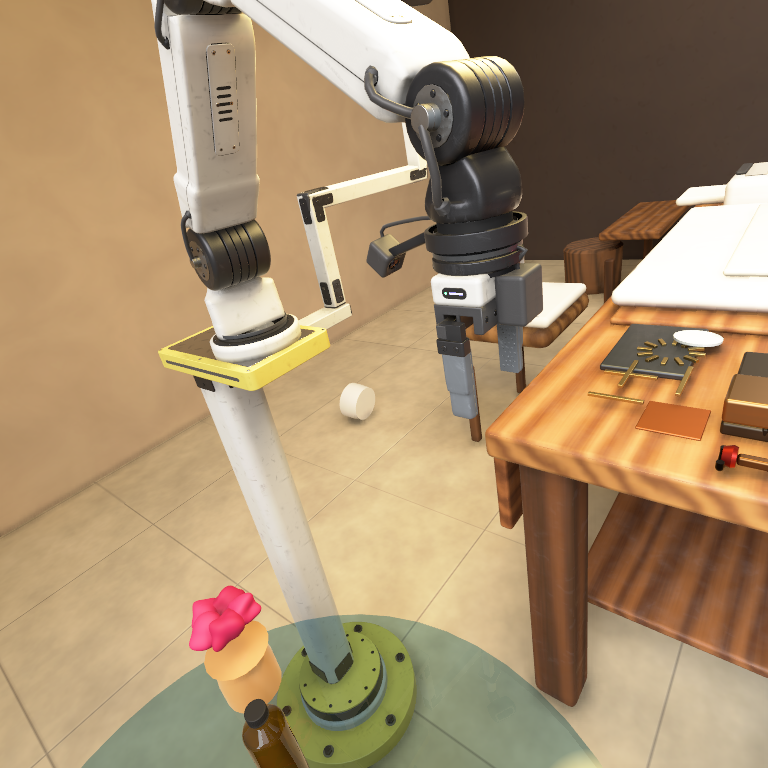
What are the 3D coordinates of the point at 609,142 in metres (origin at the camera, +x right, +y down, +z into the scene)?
(1.746, -1.870, 3.757)

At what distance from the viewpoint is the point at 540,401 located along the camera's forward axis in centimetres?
90.1

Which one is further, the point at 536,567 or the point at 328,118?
the point at 328,118

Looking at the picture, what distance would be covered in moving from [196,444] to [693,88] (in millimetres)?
3961

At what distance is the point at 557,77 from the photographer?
3.775m

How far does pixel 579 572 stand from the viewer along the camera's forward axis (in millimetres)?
972

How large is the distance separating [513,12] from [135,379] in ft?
12.677

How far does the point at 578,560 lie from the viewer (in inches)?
37.47

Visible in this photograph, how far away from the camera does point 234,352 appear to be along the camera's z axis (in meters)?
0.687

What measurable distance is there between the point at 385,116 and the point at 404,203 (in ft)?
12.816

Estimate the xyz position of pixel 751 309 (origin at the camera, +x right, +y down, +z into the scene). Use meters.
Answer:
(0.761, -0.154, 1.005)

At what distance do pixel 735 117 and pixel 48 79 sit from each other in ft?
13.079

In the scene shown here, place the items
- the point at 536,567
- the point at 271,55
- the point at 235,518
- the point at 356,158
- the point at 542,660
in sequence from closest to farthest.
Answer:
1. the point at 536,567
2. the point at 542,660
3. the point at 235,518
4. the point at 271,55
5. the point at 356,158

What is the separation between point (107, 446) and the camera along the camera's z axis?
2.488 m

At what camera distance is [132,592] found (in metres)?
1.738

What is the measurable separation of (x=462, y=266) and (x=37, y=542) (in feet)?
8.159

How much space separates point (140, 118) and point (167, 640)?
2320 mm

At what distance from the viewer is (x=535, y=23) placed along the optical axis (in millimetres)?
3702

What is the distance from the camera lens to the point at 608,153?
379.5 centimetres

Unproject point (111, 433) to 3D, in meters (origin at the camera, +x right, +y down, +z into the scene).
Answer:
(-1.400, 0.254, 2.493)

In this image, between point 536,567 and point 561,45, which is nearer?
point 536,567

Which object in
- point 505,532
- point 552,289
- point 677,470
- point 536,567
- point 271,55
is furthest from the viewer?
point 271,55
